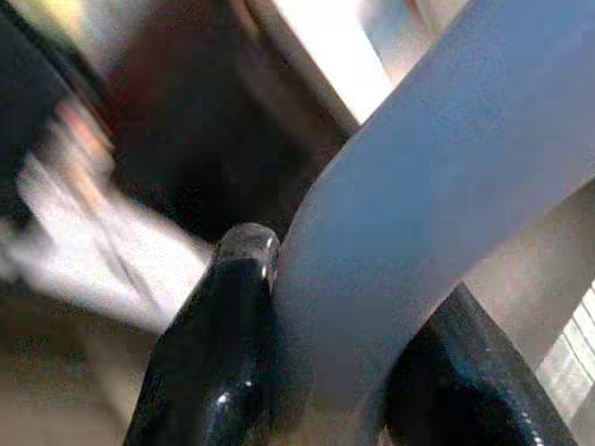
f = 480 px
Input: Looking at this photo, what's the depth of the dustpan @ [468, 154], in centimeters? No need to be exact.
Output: I'd estimate 6 cm.
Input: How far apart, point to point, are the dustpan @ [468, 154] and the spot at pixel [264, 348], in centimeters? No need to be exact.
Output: The distance is about 3 cm.
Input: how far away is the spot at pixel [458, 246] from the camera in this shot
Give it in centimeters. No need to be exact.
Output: Looks like 6 cm.
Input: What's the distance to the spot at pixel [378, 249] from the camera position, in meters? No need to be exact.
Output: Somewhere near 0.06 m.
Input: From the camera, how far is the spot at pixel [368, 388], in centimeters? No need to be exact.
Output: Looks like 7 cm.
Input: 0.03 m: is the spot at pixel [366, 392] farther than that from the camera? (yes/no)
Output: Yes
